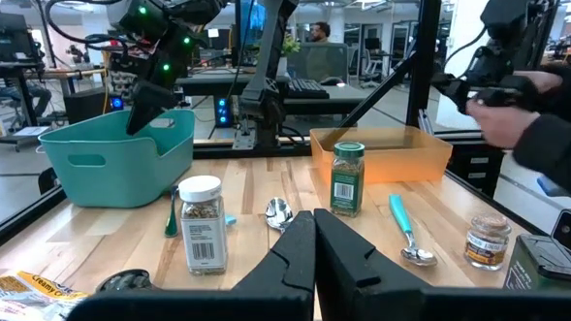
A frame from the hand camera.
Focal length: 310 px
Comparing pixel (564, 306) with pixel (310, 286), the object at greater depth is pixel (310, 286).
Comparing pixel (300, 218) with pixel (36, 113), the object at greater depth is pixel (36, 113).
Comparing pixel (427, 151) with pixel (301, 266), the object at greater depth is pixel (427, 151).
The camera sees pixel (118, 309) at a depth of 3.5 centimetres.
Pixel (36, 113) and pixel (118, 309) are 498.6 centimetres apart.
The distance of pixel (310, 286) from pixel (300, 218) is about 3.9 centimetres.
